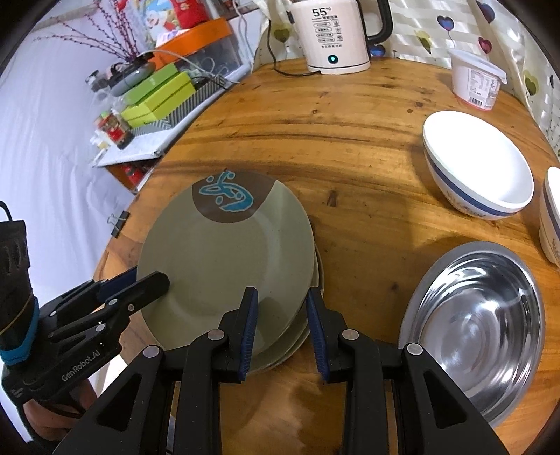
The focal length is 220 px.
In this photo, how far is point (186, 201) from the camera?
179 millimetres

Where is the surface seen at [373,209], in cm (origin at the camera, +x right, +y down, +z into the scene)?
(8.2, -2.5, 17.5)

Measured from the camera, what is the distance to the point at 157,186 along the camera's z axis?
1.010ft

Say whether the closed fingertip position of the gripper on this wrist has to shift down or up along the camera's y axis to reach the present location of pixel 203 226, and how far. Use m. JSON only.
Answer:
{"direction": "up", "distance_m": 0.045}

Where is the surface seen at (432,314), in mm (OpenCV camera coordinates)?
(106, 53, 114)

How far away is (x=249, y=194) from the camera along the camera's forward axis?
16.7 cm

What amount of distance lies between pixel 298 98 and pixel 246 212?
266mm

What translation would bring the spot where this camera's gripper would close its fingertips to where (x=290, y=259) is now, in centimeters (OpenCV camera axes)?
(0.6, -2.3, 0.7)

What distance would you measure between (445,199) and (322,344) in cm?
17.7

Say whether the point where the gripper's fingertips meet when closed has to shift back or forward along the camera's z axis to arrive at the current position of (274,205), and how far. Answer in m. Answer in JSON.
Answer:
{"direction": "forward", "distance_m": 0.028}

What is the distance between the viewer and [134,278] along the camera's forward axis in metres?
0.156

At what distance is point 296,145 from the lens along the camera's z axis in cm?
24.5

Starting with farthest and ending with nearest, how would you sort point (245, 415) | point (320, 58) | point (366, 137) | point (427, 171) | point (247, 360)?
point (320, 58), point (366, 137), point (427, 171), point (245, 415), point (247, 360)

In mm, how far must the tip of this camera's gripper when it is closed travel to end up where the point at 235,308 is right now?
33

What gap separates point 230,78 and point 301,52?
23.1cm

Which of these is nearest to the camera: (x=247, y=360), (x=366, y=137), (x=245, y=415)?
(x=247, y=360)

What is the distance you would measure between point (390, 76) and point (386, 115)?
17.8 cm

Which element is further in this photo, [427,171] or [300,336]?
[427,171]

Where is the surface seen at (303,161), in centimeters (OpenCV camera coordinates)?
(2.7, -8.4, 22.7)

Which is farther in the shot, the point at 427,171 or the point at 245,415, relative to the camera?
the point at 427,171

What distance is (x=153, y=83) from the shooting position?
1.229 feet

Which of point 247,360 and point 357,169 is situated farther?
point 357,169

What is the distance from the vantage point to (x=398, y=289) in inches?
5.42

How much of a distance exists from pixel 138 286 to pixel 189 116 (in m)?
0.487

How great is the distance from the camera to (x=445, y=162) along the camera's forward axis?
0.353 feet

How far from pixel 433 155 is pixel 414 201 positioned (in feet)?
0.188

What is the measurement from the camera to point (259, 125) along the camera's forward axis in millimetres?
298
